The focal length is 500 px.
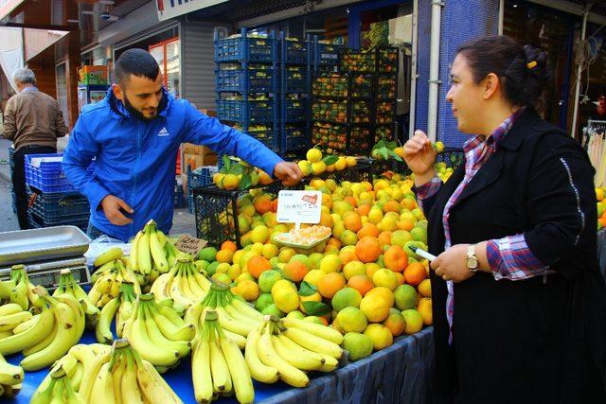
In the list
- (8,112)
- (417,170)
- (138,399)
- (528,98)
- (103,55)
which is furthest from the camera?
(103,55)

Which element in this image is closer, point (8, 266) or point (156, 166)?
point (8, 266)

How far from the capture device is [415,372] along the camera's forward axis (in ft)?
7.61

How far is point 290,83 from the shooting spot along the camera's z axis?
8.48 metres

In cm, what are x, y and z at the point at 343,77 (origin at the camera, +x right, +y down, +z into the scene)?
(64, -198, 786)

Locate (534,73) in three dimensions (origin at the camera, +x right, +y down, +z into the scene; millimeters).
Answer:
(825, -459, 1769)

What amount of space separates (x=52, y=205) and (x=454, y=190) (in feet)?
18.2

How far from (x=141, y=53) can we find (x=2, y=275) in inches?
57.5

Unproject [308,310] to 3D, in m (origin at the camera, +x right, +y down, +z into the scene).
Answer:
(0.02, 0.49, 2.25)

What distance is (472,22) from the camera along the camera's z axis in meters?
6.53

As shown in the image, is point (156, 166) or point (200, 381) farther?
point (156, 166)

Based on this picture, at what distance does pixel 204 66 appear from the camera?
11289mm

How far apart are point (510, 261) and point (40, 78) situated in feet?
110

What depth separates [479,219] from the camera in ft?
6.02

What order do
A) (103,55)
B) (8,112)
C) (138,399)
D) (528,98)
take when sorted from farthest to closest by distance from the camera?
(103,55), (8,112), (528,98), (138,399)

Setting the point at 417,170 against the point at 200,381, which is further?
the point at 417,170

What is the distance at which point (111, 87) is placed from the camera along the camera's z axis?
3.14 metres

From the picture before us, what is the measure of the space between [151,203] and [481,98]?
2.37 m

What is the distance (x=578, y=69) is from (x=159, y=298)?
29.9 ft

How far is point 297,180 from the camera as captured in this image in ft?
10.8

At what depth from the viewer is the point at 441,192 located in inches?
82.2

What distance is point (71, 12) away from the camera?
13922 mm

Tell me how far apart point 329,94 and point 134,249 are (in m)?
5.92
